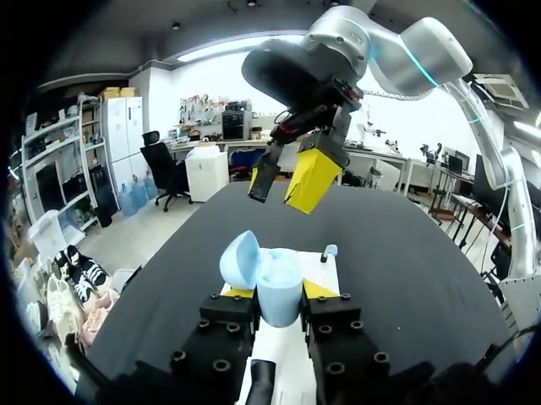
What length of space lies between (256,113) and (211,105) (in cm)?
91.3

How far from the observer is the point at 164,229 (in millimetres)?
1706

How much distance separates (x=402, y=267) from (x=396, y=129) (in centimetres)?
308.1

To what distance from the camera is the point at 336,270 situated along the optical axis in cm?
25.6

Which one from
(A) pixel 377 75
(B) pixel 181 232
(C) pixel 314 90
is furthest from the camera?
(B) pixel 181 232

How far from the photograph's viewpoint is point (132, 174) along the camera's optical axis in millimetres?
2196

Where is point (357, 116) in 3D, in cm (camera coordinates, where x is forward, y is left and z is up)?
(233.1, -116.1, 150.1)

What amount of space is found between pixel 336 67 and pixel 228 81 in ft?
10.883

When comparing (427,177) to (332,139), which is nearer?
(332,139)

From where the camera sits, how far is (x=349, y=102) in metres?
0.105

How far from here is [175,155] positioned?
114.85 inches

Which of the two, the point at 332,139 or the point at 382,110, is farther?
the point at 382,110

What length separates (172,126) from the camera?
9.335 feet

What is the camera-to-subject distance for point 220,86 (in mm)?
2469

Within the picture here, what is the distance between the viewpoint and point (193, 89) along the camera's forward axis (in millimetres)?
2503

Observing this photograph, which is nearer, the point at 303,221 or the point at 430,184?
the point at 303,221

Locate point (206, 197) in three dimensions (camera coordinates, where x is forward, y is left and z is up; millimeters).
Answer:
(2194, 1002, 205)

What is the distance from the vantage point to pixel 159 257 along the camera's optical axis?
0.272 meters

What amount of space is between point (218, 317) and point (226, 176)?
7.994 feet

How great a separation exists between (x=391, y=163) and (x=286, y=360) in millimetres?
2961

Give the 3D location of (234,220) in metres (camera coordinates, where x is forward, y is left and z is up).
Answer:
(0.403, 0.112, -0.019)

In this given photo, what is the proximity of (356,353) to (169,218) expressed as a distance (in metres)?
2.369

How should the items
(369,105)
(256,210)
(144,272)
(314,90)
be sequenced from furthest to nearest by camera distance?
(369,105) > (256,210) > (144,272) > (314,90)
